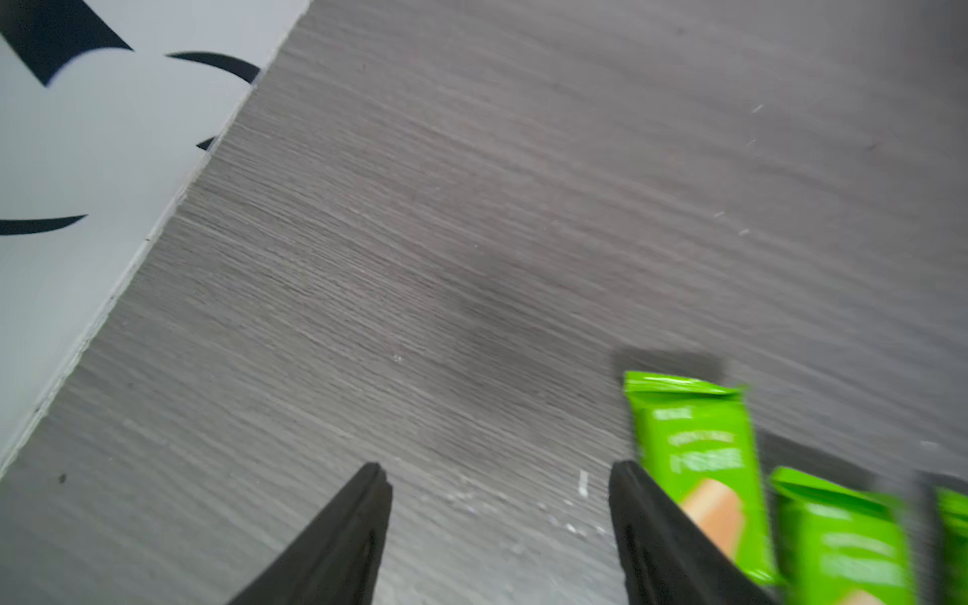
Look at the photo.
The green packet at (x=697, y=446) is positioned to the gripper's right.
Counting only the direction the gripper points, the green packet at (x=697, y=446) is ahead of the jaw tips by 4 cm.
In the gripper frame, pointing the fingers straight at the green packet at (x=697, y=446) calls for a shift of 9 cm to the right and 3 cm down.
